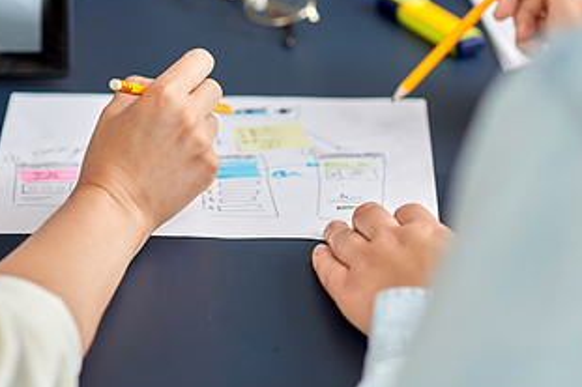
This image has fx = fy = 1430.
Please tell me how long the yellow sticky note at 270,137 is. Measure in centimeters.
4.9 cm.
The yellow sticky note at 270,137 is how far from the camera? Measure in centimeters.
100.5 cm.
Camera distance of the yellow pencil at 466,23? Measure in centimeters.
104.2 cm.
